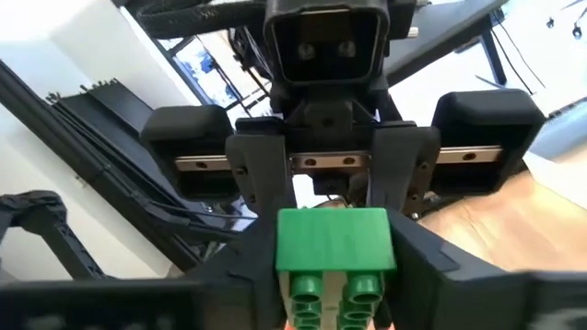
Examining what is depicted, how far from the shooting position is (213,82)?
3.310m

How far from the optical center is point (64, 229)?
0.658 metres

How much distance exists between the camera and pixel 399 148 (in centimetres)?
13.2

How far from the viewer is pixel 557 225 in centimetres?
36.3

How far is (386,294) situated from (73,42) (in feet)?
12.270

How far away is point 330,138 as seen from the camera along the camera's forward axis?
148 millimetres

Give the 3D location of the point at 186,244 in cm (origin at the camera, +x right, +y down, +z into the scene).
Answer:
(-20.1, 15.0, 56.5)

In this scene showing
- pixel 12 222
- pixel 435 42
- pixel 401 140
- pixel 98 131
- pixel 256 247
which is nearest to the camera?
pixel 256 247

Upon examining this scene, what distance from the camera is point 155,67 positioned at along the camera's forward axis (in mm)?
3158

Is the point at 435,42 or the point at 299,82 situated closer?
the point at 299,82

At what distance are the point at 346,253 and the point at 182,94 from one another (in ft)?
11.589

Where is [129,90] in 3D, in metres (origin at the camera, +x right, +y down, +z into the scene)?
(-1.698, -0.768, 3.120)

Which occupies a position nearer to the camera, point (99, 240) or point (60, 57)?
point (99, 240)

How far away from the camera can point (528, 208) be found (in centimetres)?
40.2

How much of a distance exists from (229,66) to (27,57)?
170.0 centimetres

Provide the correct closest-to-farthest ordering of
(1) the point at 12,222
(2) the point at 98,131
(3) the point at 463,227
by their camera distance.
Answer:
(3) the point at 463,227 → (1) the point at 12,222 → (2) the point at 98,131

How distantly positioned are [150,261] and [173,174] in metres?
2.850

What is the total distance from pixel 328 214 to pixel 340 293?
0.84 inches

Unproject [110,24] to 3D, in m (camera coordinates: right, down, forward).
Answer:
(-1.804, -1.382, 2.959)

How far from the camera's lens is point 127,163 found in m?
2.535

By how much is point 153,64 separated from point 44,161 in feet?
4.432

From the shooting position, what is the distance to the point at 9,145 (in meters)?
2.399
